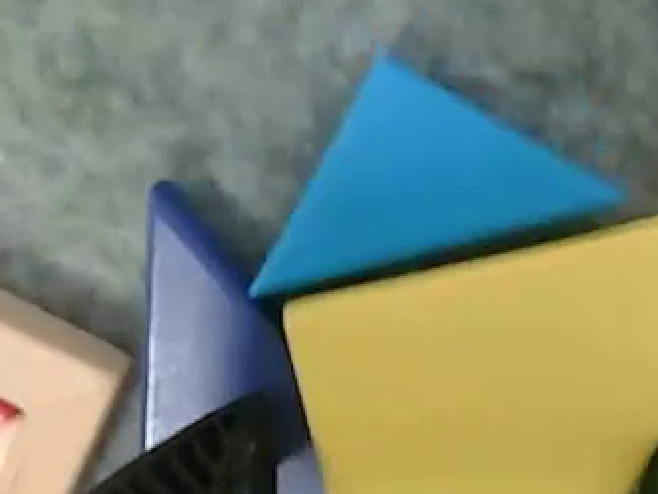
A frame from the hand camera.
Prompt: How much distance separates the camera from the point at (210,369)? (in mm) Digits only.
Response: 120

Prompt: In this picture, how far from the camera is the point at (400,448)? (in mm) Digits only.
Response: 110

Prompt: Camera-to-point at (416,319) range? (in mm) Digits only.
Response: 108

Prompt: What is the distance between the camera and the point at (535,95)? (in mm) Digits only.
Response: 117

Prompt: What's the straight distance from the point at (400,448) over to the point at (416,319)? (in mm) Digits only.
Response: 16

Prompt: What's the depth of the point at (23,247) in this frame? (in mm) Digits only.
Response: 127

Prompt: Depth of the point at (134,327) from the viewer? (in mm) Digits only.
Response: 128

